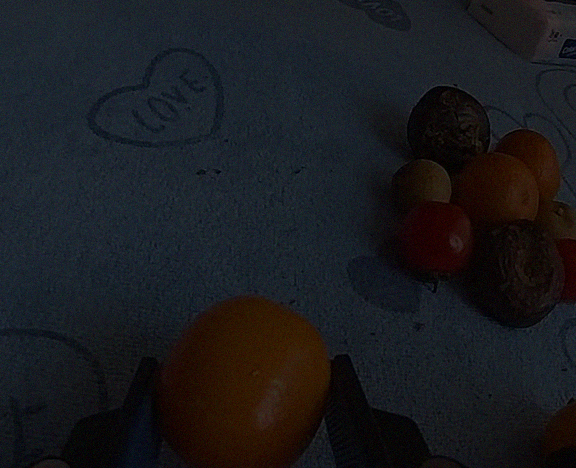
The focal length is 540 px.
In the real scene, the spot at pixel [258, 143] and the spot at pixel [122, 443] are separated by 165 mm, point to point.
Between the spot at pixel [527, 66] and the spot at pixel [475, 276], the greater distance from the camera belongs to the spot at pixel [527, 66].
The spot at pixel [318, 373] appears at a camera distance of 106 mm.
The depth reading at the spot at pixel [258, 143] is 230 mm.
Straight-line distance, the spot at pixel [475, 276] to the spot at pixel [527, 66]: 288 mm.
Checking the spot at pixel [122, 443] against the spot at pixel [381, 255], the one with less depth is the spot at pixel [122, 443].
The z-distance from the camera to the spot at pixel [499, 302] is 190 mm.
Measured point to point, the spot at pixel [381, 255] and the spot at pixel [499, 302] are 49 mm apart.
